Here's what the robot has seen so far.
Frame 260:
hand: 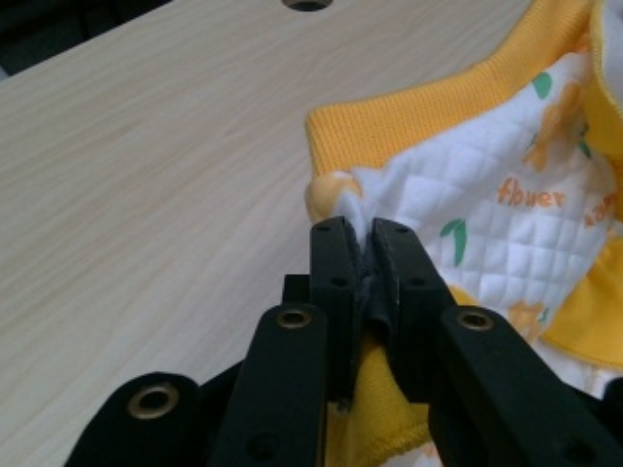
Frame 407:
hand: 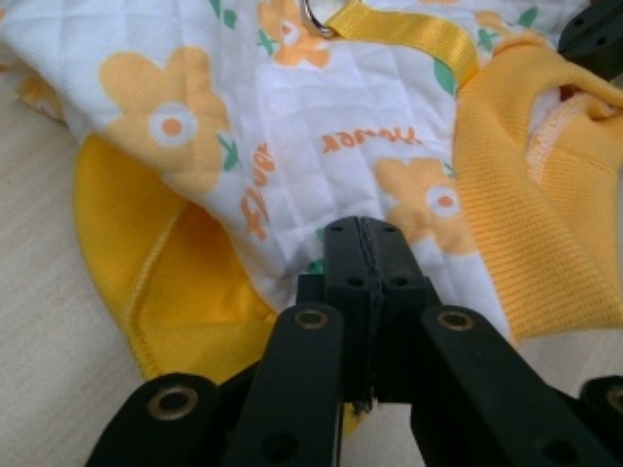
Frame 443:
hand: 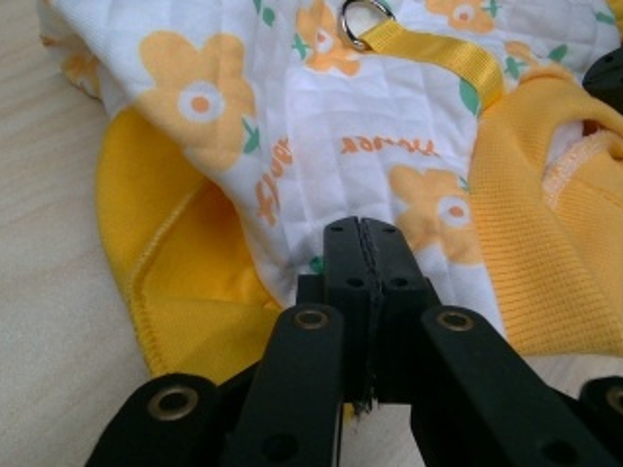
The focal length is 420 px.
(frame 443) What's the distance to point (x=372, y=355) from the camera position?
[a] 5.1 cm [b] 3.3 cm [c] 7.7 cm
[c]
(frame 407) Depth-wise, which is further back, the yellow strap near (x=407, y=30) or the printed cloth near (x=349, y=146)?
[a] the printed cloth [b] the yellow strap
[b]
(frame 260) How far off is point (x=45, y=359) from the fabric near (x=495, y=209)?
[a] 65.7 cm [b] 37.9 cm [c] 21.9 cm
[c]
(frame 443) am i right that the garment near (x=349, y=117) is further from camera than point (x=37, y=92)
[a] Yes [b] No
[b]
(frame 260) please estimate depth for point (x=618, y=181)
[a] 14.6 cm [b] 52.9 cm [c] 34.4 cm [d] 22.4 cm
[a]
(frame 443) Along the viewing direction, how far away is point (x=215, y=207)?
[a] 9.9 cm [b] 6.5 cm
[a]
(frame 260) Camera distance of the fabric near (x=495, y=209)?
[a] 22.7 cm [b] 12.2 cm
[b]
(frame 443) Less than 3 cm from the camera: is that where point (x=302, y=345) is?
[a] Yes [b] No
[b]
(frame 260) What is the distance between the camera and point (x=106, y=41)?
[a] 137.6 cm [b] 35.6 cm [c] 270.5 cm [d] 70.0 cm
[b]
